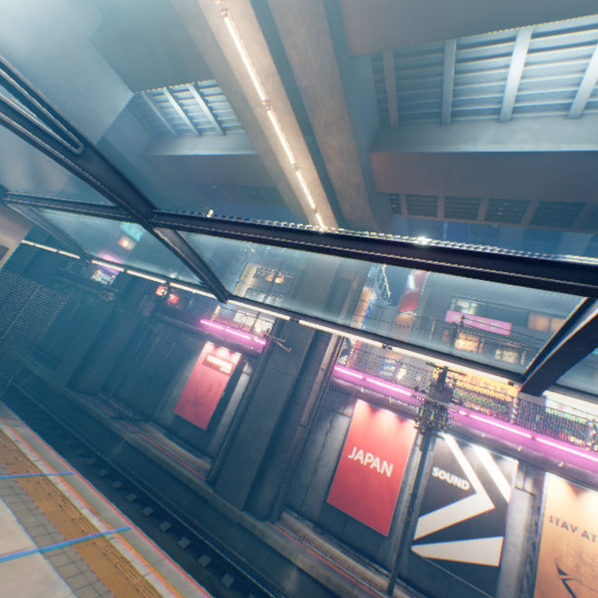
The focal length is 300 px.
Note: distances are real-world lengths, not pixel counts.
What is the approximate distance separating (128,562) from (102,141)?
61.4ft

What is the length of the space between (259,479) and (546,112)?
1647cm

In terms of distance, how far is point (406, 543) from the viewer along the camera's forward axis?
11711 millimetres

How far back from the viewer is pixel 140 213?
5.84 meters

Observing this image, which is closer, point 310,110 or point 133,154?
point 310,110

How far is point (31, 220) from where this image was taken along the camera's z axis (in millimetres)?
10030

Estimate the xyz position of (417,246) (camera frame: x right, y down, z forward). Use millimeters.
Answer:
(1459, -645, 3721)

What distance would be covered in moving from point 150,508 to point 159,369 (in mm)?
9532

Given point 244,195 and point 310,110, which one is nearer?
point 310,110

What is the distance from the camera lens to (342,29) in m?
7.91

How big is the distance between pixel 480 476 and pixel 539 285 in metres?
11.5

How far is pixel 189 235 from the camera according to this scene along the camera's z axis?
22.7 metres

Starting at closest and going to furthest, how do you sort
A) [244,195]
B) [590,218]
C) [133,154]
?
[590,218] < [133,154] < [244,195]

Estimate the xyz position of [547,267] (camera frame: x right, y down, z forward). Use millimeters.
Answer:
(2589, -328, 3133)

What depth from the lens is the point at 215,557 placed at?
1021cm

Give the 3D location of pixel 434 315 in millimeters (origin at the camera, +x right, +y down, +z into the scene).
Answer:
(11574, 1405, 25643)

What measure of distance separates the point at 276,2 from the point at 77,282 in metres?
29.3

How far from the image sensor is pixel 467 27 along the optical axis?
7033 millimetres

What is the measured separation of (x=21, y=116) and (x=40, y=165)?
31.0ft

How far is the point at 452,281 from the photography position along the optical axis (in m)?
26.3

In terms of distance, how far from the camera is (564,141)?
28.8 feet

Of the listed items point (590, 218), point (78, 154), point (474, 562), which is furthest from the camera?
point (590, 218)

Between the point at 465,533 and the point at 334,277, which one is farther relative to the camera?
the point at 334,277
